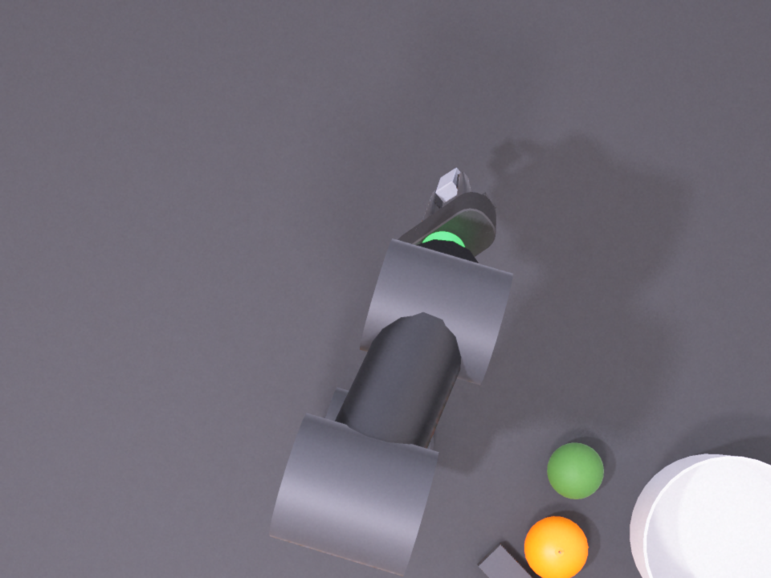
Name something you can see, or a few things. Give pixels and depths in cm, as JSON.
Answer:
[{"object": "ball", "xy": [575, 470], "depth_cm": 160.2}]

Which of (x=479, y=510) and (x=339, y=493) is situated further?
(x=479, y=510)

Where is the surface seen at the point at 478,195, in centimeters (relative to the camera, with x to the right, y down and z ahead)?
(9.2, -9.3, 136.6)

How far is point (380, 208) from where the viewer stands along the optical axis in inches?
66.71

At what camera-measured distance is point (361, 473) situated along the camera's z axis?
1078 millimetres

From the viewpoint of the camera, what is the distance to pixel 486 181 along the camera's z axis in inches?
66.72

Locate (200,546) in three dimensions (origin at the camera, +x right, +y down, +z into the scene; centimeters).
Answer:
(-22.4, 31.2, 166.9)

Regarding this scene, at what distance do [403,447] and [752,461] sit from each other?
600 mm

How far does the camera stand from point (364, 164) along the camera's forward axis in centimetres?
169.9

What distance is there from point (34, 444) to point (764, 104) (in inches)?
38.82

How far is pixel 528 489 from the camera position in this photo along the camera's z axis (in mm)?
1668

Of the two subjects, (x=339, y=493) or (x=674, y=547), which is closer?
(x=339, y=493)

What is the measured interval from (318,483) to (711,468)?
0.740m

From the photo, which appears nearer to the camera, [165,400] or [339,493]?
[339,493]

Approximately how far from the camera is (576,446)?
162.1 centimetres

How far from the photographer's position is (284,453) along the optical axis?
1675 mm

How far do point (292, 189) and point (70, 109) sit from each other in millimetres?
294

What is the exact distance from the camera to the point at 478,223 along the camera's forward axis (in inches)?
52.71
